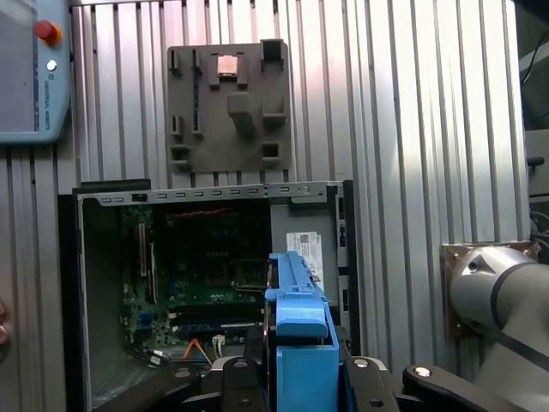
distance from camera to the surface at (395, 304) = 58 cm.
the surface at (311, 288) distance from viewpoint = 16 cm.
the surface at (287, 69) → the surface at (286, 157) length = 15 cm.
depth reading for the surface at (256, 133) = 58 cm.
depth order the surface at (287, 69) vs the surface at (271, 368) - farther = The surface at (287, 69).
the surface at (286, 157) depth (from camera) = 58 cm.
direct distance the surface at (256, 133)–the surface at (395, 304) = 38 cm.
